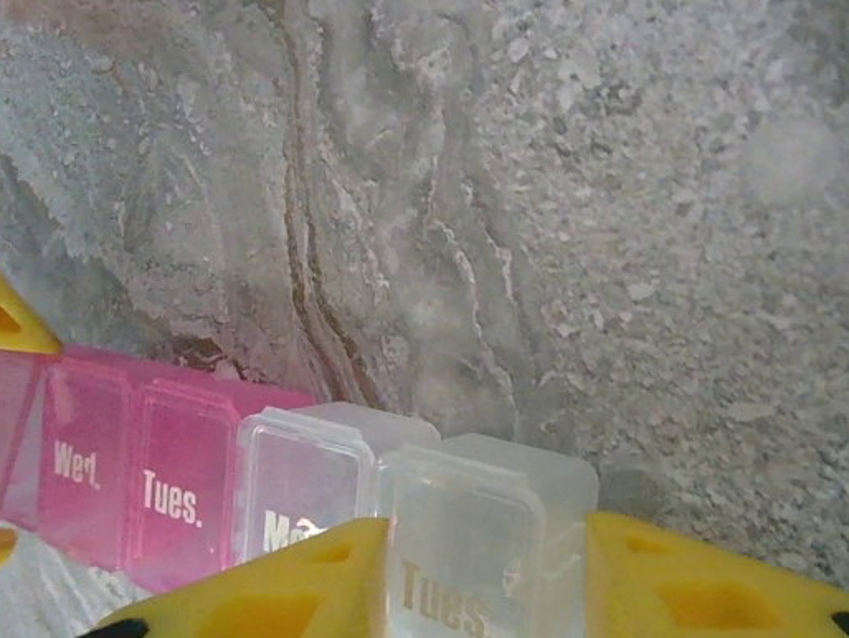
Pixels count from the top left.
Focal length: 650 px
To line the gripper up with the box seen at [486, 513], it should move 0.0 inches left and 0.4 inches up.
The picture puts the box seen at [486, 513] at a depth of 3.4 inches.
